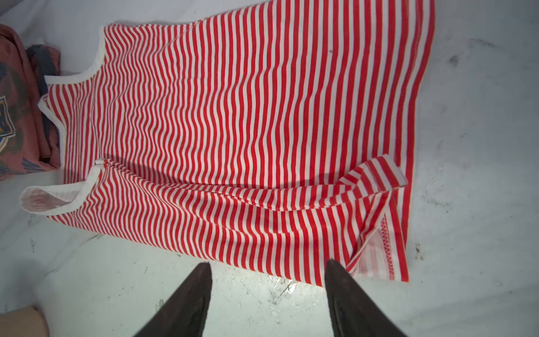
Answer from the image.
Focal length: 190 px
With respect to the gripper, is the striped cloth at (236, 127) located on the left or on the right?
left
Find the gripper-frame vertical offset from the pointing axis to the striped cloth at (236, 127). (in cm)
2.3 centimetres up
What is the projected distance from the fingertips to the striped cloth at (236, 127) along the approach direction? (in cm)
15.3 centimetres
